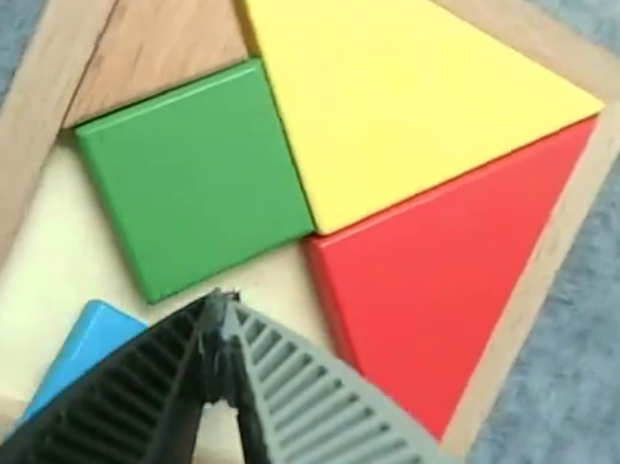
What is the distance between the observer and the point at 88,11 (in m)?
0.111

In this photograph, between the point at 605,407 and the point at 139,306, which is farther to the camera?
the point at 605,407

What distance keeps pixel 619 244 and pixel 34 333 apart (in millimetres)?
137

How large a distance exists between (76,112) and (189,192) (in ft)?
0.080

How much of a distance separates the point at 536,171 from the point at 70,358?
102 mm

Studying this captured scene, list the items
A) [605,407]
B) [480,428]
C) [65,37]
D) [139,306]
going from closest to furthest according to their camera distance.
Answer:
[65,37], [139,306], [480,428], [605,407]

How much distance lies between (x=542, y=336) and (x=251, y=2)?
10.8 centimetres

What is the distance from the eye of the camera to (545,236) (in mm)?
155

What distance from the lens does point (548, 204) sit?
0.502ft

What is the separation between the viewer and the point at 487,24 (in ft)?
0.453

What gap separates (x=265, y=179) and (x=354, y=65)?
27 millimetres

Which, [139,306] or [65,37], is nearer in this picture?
[65,37]

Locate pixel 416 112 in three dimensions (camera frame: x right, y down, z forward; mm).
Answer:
(21, -23, 136)

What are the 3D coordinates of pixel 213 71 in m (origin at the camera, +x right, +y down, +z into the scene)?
(-0.017, -0.029, 0.120)

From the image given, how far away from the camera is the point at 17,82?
11.0 centimetres

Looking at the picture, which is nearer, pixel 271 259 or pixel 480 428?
pixel 271 259

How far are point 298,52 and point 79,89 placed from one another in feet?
0.131

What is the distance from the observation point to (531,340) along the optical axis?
0.172 metres

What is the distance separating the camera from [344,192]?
134mm

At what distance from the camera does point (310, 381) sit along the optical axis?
0.104 meters

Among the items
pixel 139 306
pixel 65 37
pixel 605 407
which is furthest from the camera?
pixel 605 407

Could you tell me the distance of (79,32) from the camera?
0.366 feet

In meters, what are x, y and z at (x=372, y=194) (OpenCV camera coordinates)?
(0.012, -0.007, 0.136)
